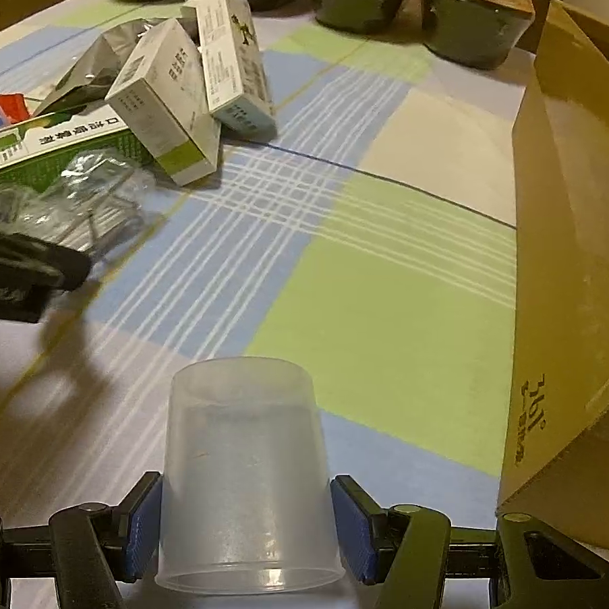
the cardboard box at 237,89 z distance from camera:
27.5 cm.
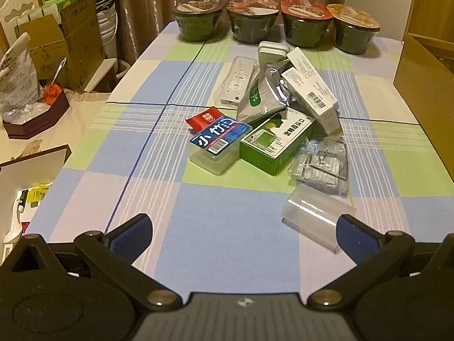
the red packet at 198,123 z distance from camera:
41.3 cm.
